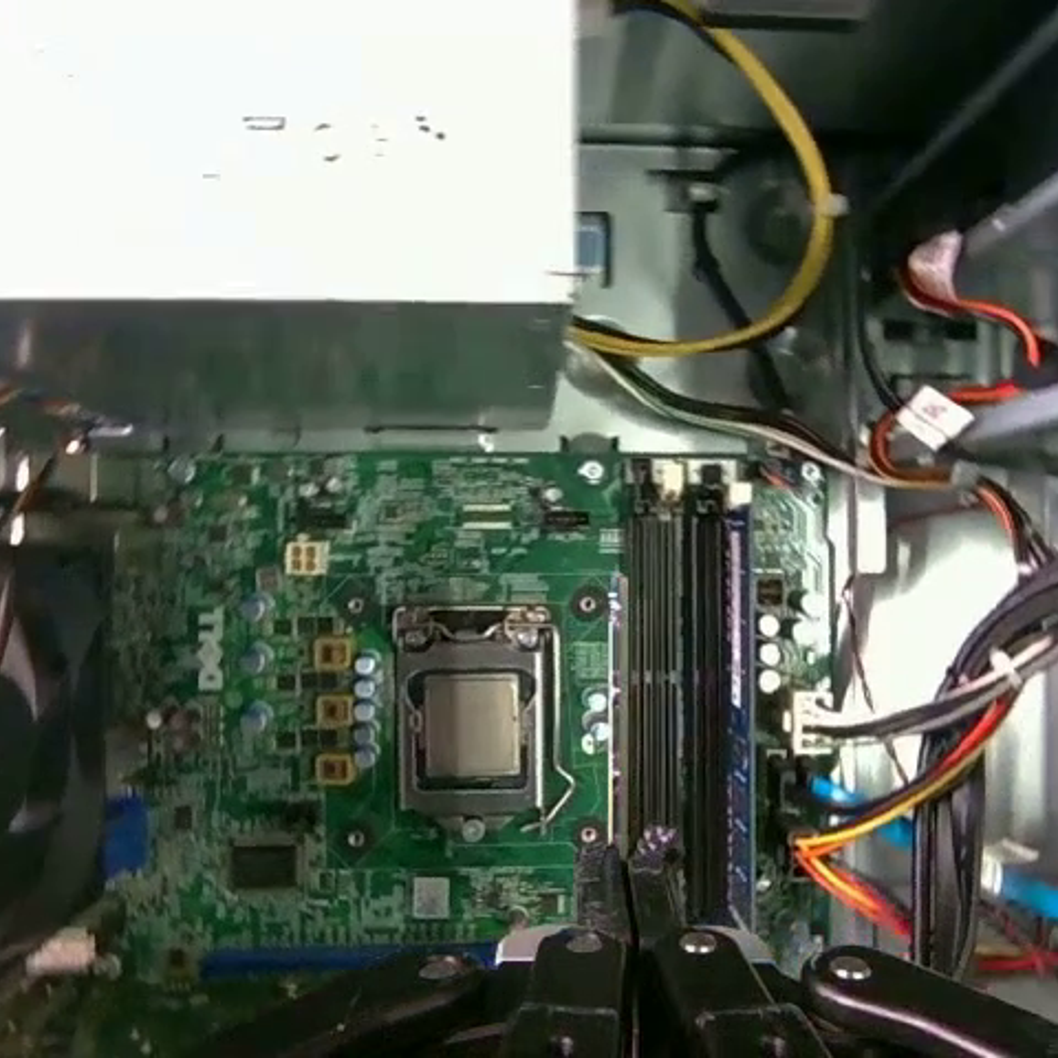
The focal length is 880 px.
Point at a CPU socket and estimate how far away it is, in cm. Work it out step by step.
Pixel: (477, 666)
Opposite edges: (474, 607), (474, 814)
Apparent size = 814 − 607 = 207 px
Real size ≈ 6.6 cm
Depth = focal length × real size / apparent size = 880 × 6.6 / 207 = 28.1 cm
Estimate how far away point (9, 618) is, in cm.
19.6
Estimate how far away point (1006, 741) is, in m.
0.310
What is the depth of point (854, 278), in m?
0.299
